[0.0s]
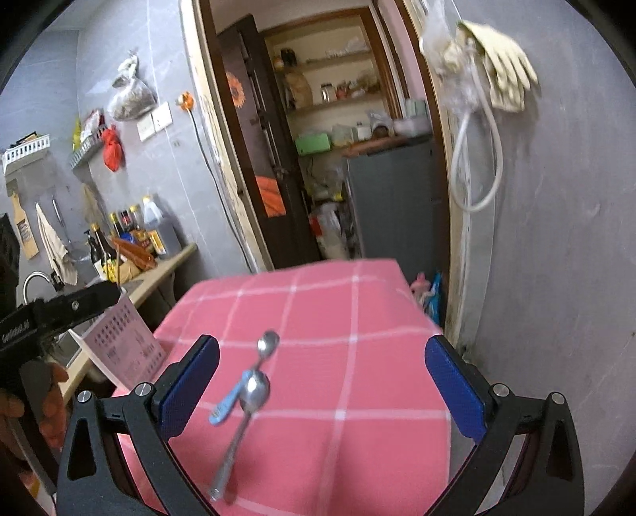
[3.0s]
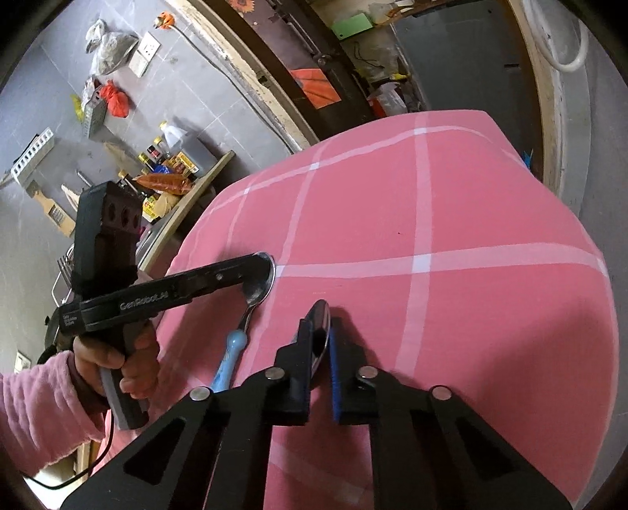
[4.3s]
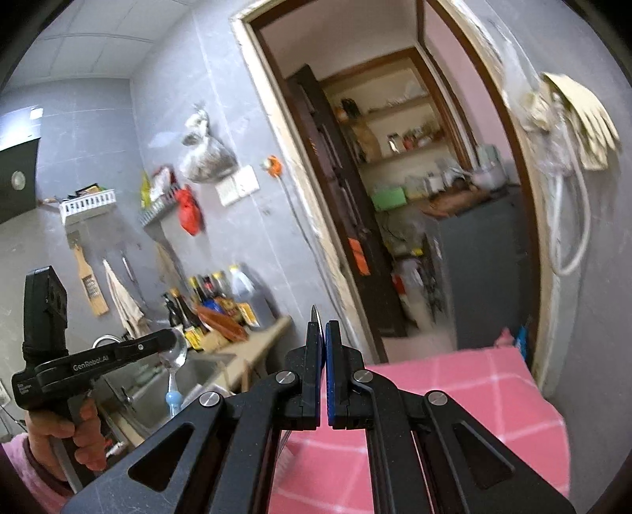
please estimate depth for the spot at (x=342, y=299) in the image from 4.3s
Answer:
79.9 centimetres.
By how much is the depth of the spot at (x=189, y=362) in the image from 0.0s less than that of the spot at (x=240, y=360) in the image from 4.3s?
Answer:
60.1 centimetres.
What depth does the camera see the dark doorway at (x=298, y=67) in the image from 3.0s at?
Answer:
101.7 centimetres.
